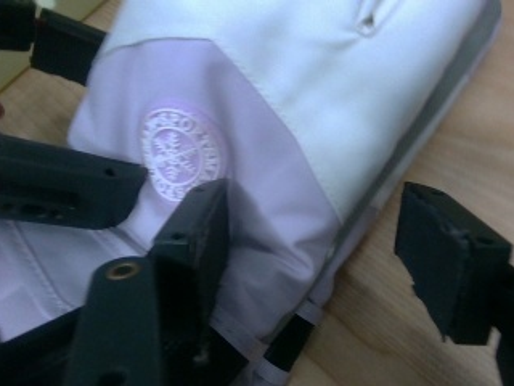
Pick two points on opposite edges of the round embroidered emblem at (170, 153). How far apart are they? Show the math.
Actual size ~ 2.1 cm
Opposite edges: (146, 161), (216, 140)
Apparent size = sqrt((216 - 146)**2 + (161 - 140)**2) = 73 px
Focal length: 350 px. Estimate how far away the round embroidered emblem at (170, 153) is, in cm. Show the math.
Depth = focal length * actual size / apparent size = 350 * 2.1 / 73 = 10.1 cm
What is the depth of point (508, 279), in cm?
6.6
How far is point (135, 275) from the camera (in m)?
0.061
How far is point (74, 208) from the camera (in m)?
0.090
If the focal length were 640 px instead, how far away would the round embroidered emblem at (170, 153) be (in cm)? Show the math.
Depth = focal length * actual size / apparent size = 640 * 2.1 / 73 = 18.4 cm
